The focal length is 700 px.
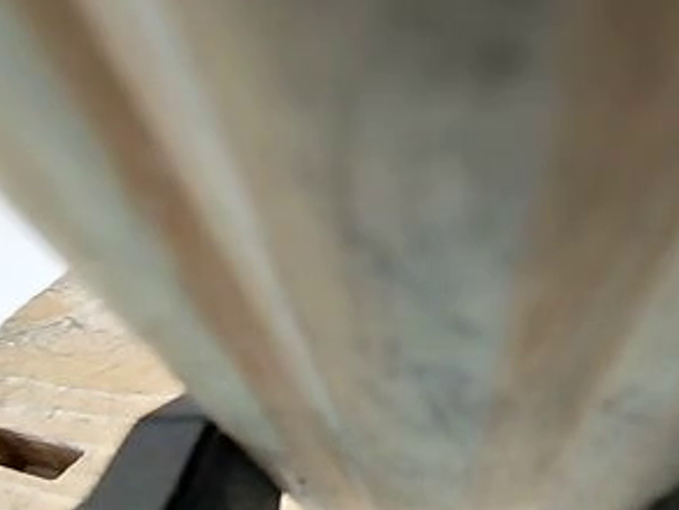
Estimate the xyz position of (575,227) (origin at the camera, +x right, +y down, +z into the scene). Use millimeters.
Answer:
(15, -2, 44)

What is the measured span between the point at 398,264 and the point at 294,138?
0.01m

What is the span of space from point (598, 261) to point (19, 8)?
1.50 inches

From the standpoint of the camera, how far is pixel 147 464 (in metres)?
0.07

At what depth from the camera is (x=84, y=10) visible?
0.142 ft

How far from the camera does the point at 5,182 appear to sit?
0.173 feet

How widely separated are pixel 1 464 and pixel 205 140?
17.2cm

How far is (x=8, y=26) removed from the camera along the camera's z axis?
43mm

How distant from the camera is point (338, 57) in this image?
0.133 feet

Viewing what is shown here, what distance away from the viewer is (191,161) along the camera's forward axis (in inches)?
1.92

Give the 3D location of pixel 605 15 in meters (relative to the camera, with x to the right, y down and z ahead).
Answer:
(0.014, -0.012, 0.036)

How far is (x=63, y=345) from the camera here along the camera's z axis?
21.1cm

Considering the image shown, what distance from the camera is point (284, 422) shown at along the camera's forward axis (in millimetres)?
68

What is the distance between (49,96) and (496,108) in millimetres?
27

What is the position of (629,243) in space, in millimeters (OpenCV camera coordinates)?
(19, -1, 45)

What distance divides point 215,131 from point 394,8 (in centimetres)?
1.4

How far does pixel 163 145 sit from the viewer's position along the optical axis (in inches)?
1.92
